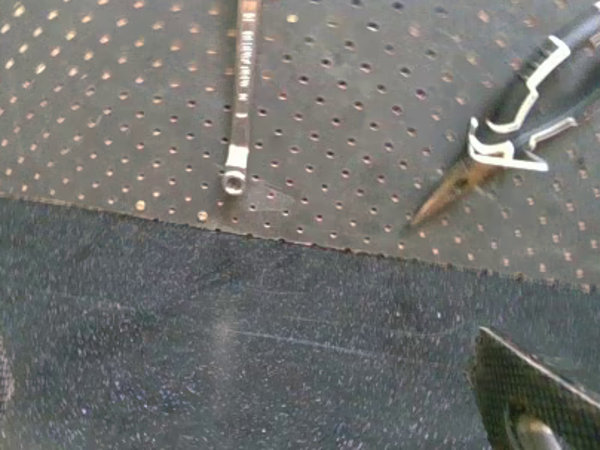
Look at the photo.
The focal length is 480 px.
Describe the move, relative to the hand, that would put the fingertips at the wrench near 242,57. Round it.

Right 0 cm, then up 1 cm, then forward 26 cm.

